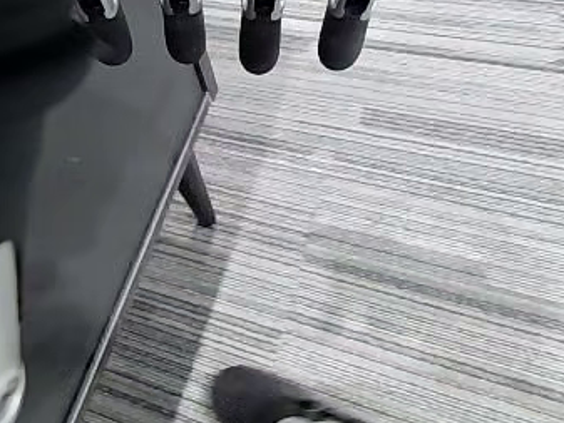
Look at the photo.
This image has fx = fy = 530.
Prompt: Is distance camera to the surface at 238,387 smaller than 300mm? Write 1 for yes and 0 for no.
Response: 0

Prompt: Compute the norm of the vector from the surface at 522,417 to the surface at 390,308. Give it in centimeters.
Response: about 14.9cm

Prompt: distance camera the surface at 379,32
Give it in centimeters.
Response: about 74.3cm

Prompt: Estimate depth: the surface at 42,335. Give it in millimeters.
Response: about 287mm

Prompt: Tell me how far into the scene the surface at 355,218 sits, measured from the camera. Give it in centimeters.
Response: about 62.7cm

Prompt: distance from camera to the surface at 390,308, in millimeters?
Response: about 584mm

